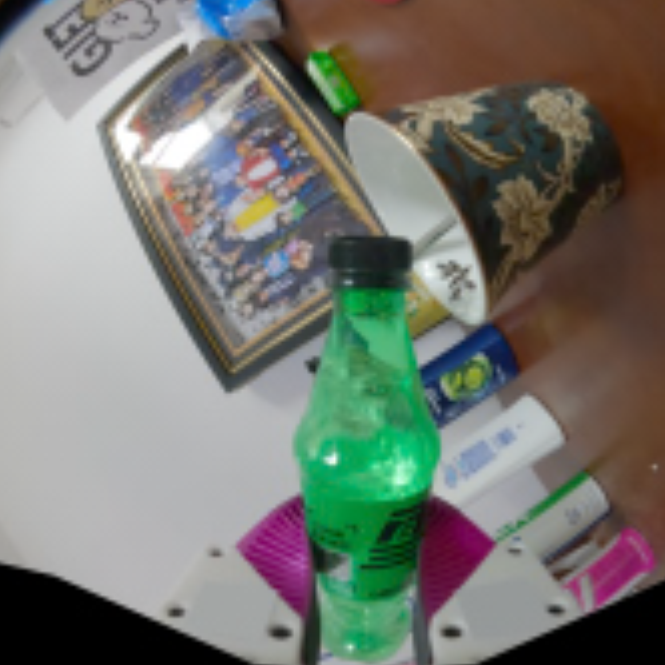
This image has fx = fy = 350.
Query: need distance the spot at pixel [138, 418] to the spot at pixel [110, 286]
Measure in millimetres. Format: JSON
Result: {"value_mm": 256}
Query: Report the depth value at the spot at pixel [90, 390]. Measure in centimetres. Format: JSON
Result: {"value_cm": 59}
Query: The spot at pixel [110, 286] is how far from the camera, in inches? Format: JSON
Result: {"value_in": 22}
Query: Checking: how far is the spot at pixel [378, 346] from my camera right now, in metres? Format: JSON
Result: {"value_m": 0.10}
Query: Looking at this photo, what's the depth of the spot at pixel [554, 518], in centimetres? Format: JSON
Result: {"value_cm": 27}
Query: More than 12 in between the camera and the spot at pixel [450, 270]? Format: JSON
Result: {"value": false}
